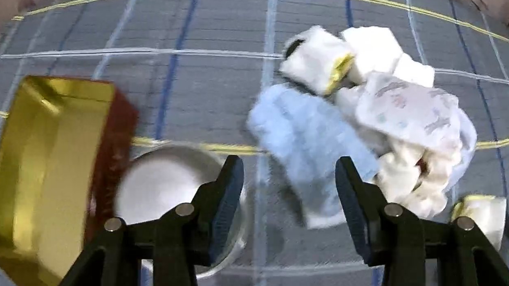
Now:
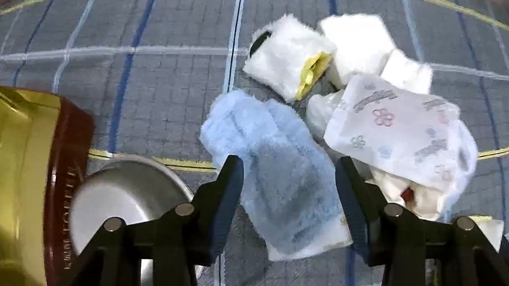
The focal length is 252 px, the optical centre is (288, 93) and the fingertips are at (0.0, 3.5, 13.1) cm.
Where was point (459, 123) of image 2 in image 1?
[459, 110]
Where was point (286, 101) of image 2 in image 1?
[318, 94]
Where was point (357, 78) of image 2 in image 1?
[376, 74]
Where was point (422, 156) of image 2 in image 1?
[431, 129]
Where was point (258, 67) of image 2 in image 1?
[295, 66]
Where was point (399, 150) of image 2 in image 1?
[413, 124]
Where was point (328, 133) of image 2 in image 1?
[358, 112]
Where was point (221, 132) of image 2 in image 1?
[268, 115]
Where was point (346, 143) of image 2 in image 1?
[373, 118]
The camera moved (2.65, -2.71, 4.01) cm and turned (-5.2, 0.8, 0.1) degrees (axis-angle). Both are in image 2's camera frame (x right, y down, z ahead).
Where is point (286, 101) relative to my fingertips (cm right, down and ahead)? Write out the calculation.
Match in image 1: (318, 94)
Lens distortion: small
With the camera's turn undone = (318, 94) rotated by (5.2, -0.8, -0.1) degrees = (315, 71)
Parallax in y = 71 - 101 = -30 px
Pixels from centre = 71 - 93 = -22 px
Depth = (focal length * move down - pixels from centre * move ahead) / parallax = (252 * (-2.71) - (-22) * 4.01) / (-30) = (-682.92 - (-88.22)) / (-30) = -594.7 / (-30) = 19.8 cm
Right of the camera = (x - centre x) * depth / focal length = (286 - 288) * 19.8 / 252 = -0.2 cm
Down from the camera = (y - centre y) * depth / focal length = (101 - 93) * 19.8 / 252 = 0.6 cm
Offset = (right, down, depth) - fingertips = (-0.2, 0.6, 19.8) - (0.0, 3.5, 13.1) = (-0.2, -2.9, 6.7) cm
If I closed now, would that point be between the fingertips? no
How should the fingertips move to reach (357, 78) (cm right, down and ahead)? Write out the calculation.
Match in image 1: (376, 74)
Lens distortion: small
With the camera's turn undone = (376, 74) rotated by (5.2, -0.8, -0.1) degrees = (373, 51)
Parallax in y = 51 - 78 = -27 px
Pixels from centre = 51 - 93 = -42 px
Depth = (focal length * move down - pixels from centre * move ahead) / parallax = (252 * (-2.71) - (-42) * 4.01) / (-27) = (-682.92 - (-168.42)) / (-27) = -514.5 / (-27) = 19.1 cm
Right of the camera: about 5.4 cm
Down from the camera: about -1.2 cm
Offset = (right, down, depth) - fingertips = (5.4, -1.2, 19.1) - (0.0, 3.5, 13.1) = (5.4, -4.7, 6.0) cm
If I closed now, would that point be between the fingertips? no
